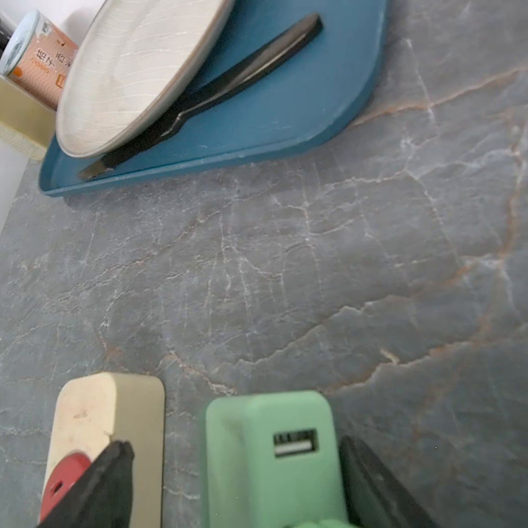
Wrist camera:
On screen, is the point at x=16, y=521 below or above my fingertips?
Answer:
The point at x=16, y=521 appears below the fingertips in the camera image.
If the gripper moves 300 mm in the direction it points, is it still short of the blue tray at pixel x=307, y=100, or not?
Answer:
Nope
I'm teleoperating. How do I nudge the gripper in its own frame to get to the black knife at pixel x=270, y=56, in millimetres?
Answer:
Should be 17 mm to the right, 100 mm up and 145 mm forward.
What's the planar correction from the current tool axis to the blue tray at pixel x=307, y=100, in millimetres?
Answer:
In gripper coordinates, pointing the fingers straight at the blue tray at pixel x=307, y=100 calls for a shift of 33 mm to the right and 81 mm up.
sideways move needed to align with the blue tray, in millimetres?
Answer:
Estimate: 33 mm to the right.
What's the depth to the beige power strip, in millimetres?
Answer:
I'd estimate 139 mm.
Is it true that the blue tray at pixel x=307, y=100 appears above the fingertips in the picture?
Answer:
Yep.
